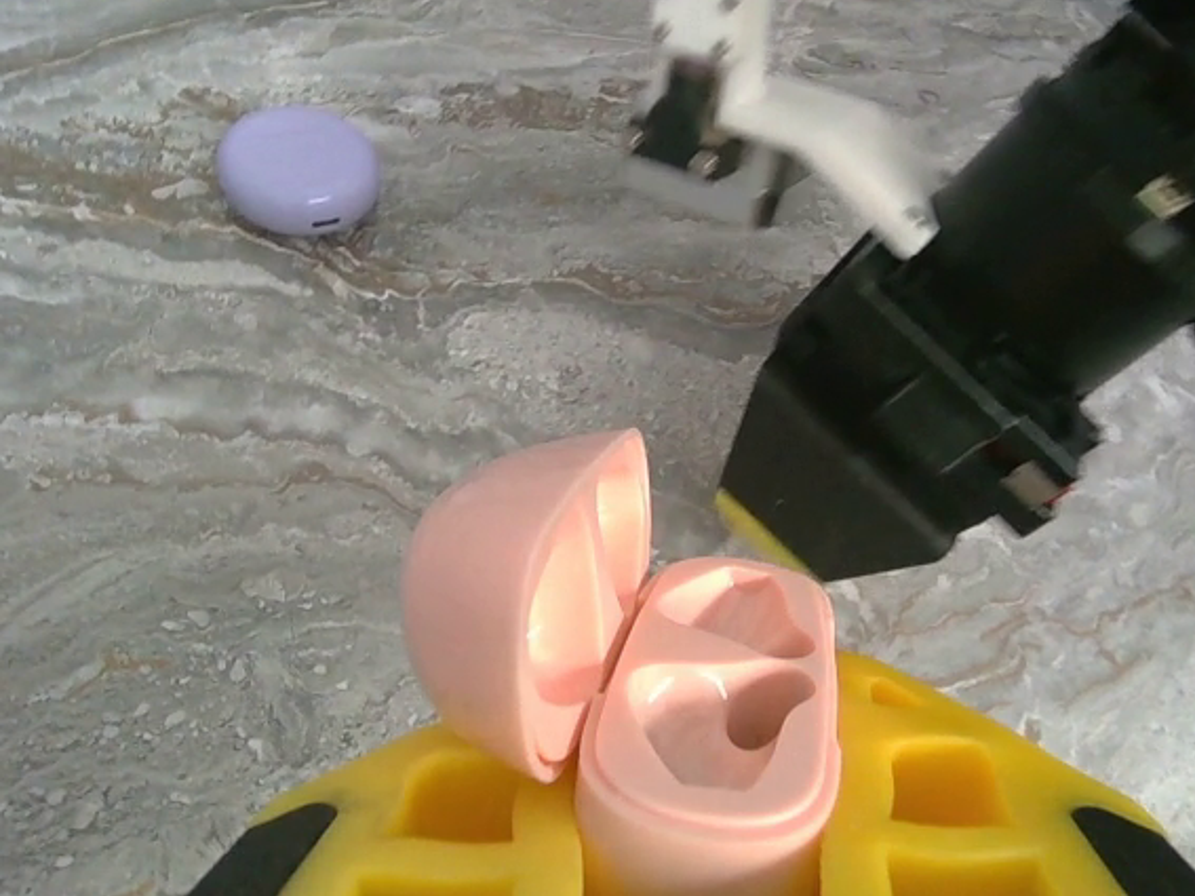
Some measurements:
The distance of the pink charging case near [707, 734] from the closed lilac case near [298, 171] is about twenty-five centimetres.
Depth-wise, of the pink charging case near [707, 734] and the closed lilac case near [298, 171], the nearer is the pink charging case.
Width-wise, the closed lilac case near [298, 171] comes in at five centimetres.
